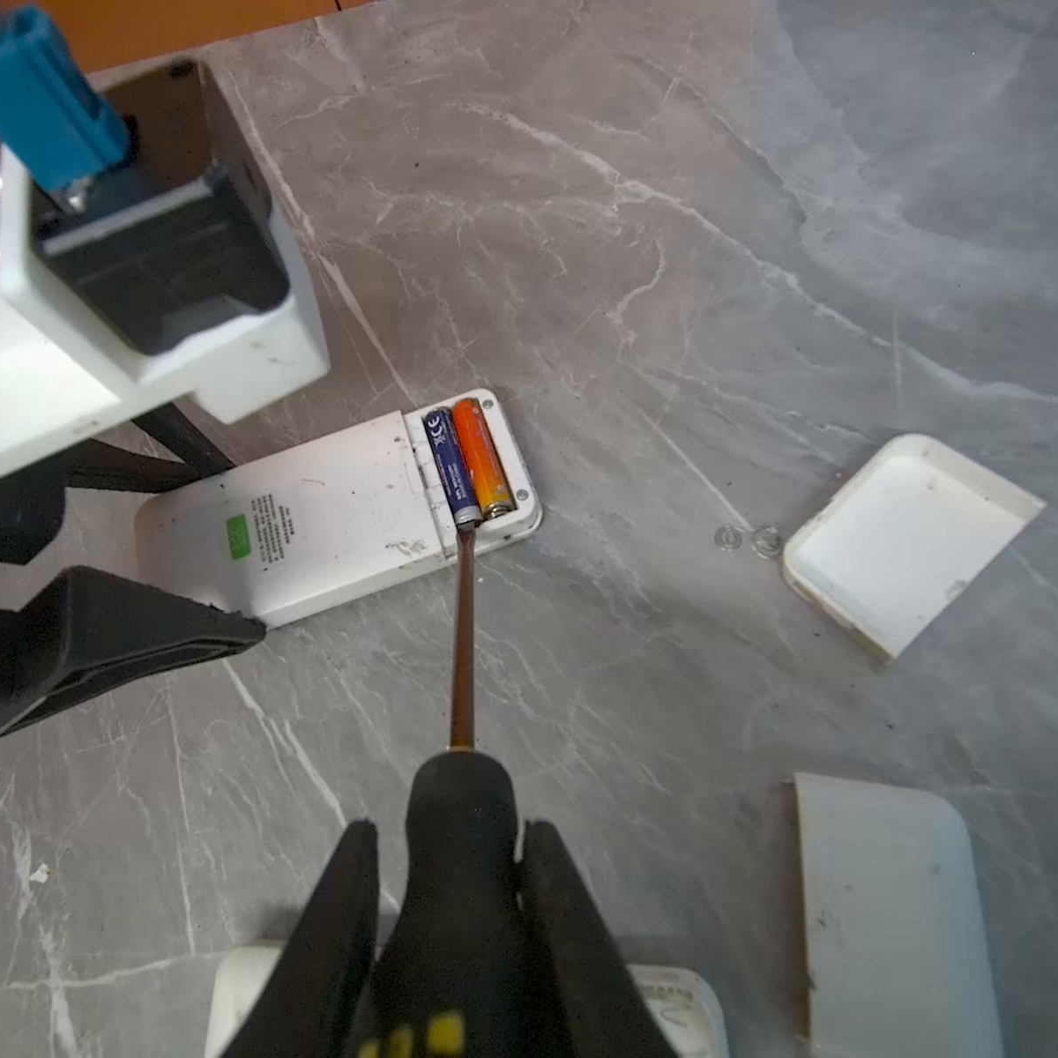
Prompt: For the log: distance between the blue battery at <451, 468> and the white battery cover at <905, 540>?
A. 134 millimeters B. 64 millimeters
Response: A.

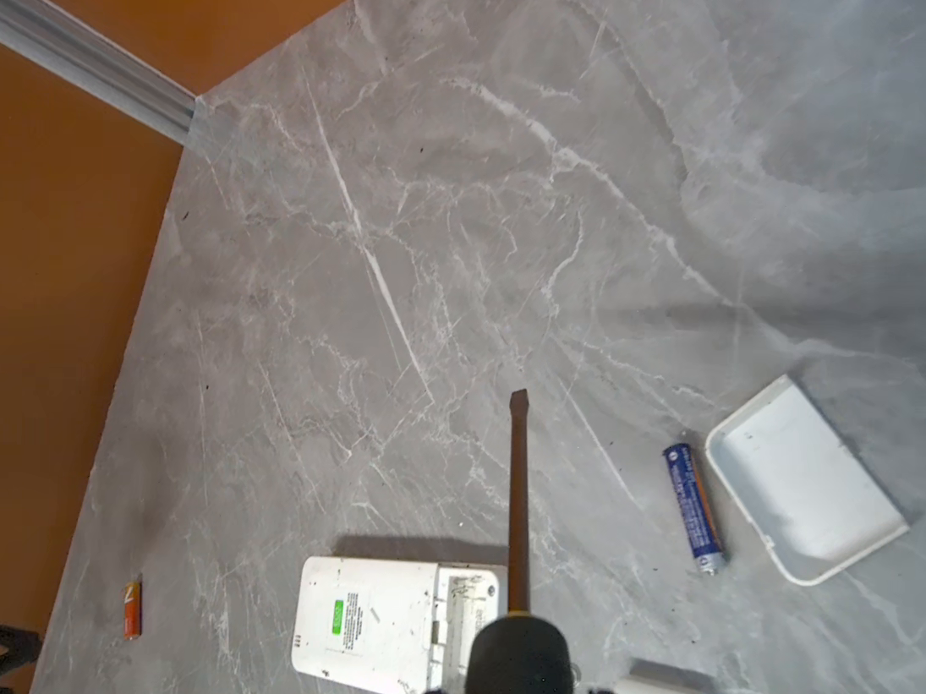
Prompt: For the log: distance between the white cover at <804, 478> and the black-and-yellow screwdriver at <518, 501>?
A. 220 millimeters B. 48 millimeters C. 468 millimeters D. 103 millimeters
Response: D.

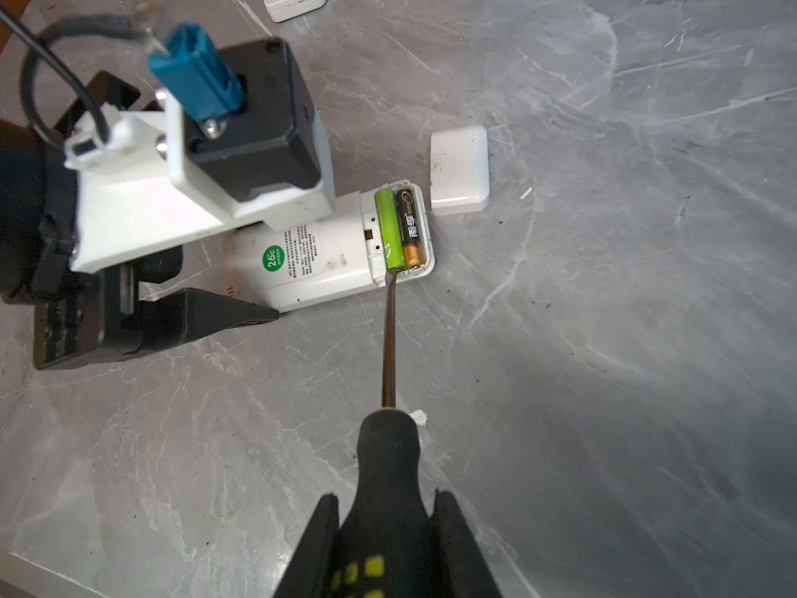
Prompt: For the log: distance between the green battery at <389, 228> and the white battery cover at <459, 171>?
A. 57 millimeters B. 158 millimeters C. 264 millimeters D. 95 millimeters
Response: A.

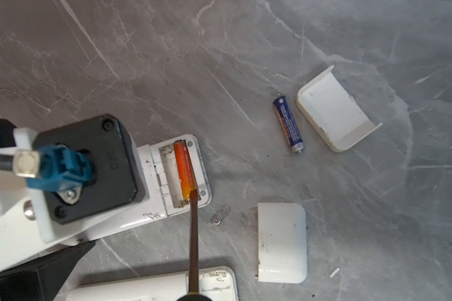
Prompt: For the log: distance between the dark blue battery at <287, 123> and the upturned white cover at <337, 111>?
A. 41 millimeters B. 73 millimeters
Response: A.

